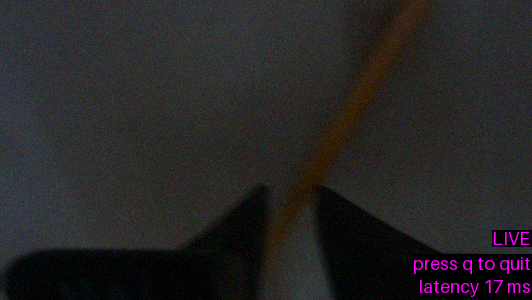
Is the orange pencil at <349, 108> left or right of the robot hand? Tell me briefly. My answer: right.
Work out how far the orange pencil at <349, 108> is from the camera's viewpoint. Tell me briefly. Depth: 0.102 m.
